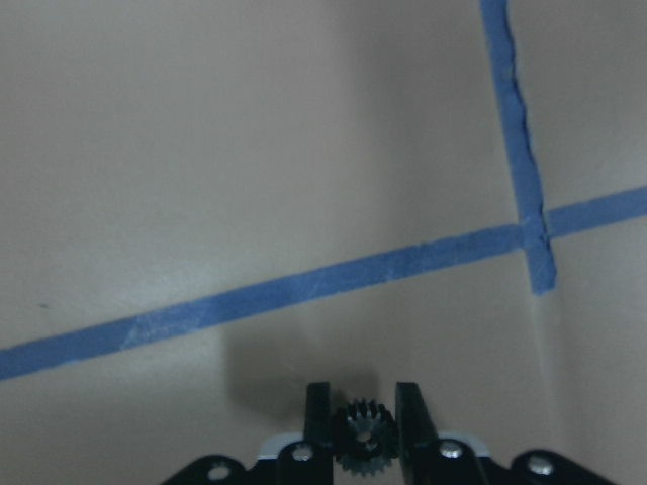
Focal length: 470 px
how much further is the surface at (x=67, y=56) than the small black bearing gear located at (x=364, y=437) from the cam ~0.02 metres
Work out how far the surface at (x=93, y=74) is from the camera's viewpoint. ~0.15 metres
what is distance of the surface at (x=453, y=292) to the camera ~0.16 metres
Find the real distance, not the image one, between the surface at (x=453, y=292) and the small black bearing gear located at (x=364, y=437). ~0.06 metres
